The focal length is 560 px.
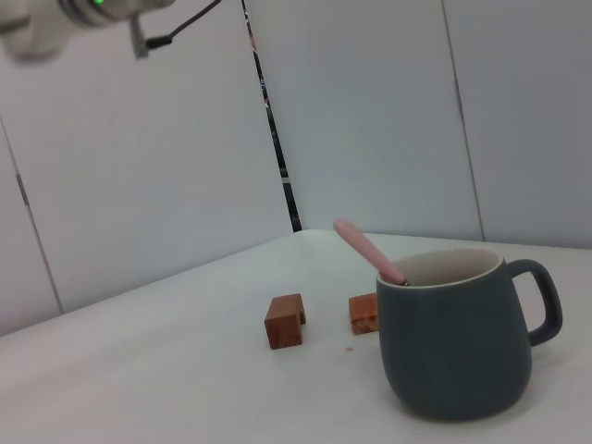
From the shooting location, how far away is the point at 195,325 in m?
0.634

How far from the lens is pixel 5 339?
0.748 m

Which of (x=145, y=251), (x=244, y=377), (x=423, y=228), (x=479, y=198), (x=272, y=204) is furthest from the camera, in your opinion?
(x=272, y=204)

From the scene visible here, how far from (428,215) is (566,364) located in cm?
40.0

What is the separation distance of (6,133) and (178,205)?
0.259 meters

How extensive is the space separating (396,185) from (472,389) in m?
0.490

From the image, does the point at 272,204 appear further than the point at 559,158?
Yes

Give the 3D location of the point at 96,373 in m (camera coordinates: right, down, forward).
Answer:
(-0.203, 0.148, 0.557)

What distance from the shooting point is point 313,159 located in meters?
0.937

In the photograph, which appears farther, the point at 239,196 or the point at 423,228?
the point at 239,196

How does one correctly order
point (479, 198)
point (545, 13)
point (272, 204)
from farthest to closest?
point (272, 204) → point (479, 198) → point (545, 13)

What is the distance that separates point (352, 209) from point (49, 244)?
456 millimetres

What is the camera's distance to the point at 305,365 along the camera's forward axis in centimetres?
46.7

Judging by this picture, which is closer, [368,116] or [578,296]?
[578,296]

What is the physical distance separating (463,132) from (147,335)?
440 millimetres

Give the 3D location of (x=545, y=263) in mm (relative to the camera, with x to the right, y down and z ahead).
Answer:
(251, 42, 583)

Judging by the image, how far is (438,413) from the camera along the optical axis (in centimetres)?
34.5

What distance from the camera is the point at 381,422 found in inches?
14.23

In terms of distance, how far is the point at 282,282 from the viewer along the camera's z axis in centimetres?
72.3

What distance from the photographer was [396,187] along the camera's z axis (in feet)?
2.625

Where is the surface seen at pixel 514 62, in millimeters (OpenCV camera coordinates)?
(222, -168, 593)

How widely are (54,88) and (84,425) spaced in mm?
528

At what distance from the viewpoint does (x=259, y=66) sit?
0.968 m
